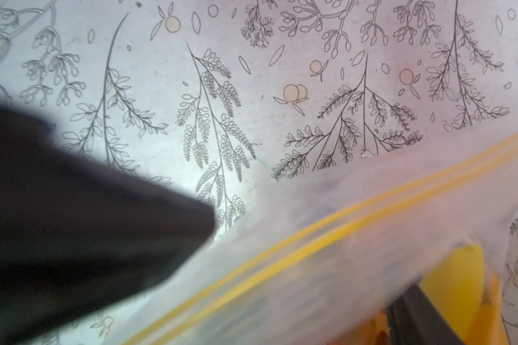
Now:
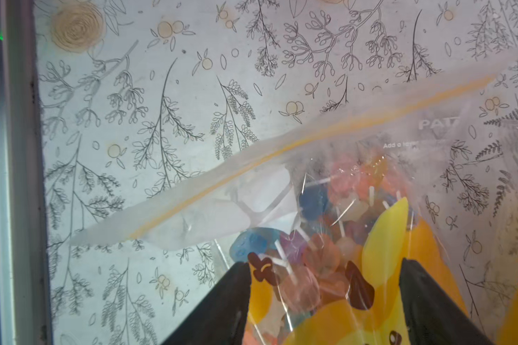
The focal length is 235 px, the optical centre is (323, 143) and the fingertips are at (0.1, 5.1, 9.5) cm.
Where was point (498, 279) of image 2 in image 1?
out of view
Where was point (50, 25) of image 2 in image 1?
out of view
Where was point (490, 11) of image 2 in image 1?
out of view
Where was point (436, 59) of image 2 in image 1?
[483, 37]
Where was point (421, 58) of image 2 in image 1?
[464, 34]
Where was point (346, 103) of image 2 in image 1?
[364, 90]
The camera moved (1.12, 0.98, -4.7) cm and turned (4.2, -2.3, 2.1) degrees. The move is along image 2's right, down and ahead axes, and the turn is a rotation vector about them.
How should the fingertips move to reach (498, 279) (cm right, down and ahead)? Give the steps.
In image 1: out of view, so can't triangulate
Estimated depth ≈ 17.9 cm
Right of the camera ≈ 13.4 cm
Down from the camera ≈ 9.7 cm
Offset = (right, down, depth) − fingertips = (13.4, 9.7, 17.9) − (0.1, 5.1, 9.5) = (13.3, 4.6, 8.4) cm
Between the fingers? no
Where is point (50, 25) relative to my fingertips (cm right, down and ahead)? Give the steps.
In image 1: out of view, so can't triangulate
Estimated depth ≈ 18.0 cm
Right of the camera ≈ -21.0 cm
Down from the camera ≈ -8.5 cm
Offset = (right, down, depth) − fingertips = (-21.0, -8.5, 18.0) − (0.1, 5.1, 9.5) = (-21.1, -13.6, 8.5) cm
Between the fingers? no
